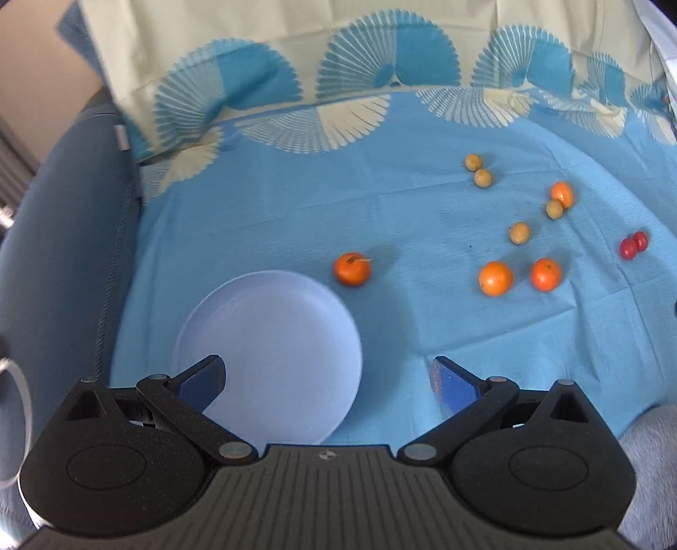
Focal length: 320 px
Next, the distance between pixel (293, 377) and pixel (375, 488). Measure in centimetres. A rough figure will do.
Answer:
26
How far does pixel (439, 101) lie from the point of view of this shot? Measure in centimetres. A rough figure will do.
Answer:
44
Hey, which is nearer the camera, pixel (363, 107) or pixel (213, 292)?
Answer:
pixel (213, 292)
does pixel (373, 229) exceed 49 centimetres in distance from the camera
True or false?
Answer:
false
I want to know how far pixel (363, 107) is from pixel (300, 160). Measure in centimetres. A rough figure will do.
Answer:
14
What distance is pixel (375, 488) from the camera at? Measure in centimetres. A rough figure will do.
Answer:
5
